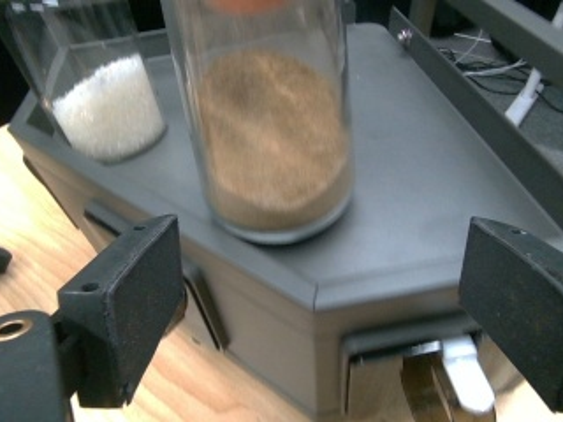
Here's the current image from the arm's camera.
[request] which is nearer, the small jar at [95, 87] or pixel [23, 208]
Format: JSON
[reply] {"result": "small jar at [95, 87]"}
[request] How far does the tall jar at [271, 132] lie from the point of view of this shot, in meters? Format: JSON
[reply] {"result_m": 0.134}
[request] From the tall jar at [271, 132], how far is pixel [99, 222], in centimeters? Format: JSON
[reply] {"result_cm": 10.9}
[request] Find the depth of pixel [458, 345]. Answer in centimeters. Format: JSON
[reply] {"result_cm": 14.1}
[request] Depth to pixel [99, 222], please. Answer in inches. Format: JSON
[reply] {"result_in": 7.5}
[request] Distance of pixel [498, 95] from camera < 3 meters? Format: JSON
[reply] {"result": true}
